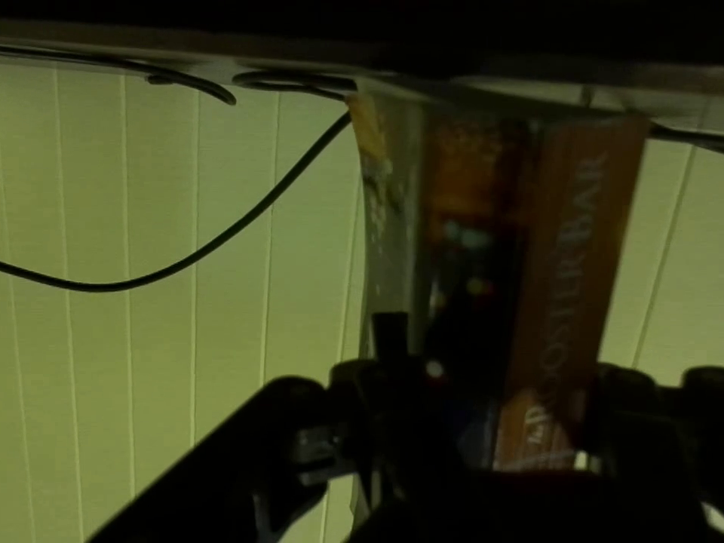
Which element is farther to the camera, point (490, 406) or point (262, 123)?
point (262, 123)

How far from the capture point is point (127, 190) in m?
0.556

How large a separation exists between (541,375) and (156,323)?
21.11 inches

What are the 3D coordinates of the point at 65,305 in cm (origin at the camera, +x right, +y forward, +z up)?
(-33.9, 62.5, -3.9)

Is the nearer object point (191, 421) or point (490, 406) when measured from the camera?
point (490, 406)

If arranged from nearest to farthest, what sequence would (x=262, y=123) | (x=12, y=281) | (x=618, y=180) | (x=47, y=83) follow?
1. (x=618, y=180)
2. (x=262, y=123)
3. (x=47, y=83)
4. (x=12, y=281)

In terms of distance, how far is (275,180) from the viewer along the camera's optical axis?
1.647 feet

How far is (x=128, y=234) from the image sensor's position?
571 millimetres

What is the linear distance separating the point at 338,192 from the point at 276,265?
0.316ft

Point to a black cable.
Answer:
[96,288]

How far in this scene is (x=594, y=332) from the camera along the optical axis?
12.3 cm

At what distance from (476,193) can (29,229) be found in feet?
2.082

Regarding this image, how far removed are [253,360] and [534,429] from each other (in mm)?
462

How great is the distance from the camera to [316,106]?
1.551 feet

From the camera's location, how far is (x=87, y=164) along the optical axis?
0.564 meters

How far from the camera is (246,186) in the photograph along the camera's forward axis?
1.684 feet

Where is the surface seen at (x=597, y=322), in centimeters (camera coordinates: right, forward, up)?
(5.1, 12.3, -1.1)

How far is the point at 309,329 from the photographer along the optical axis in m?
0.531
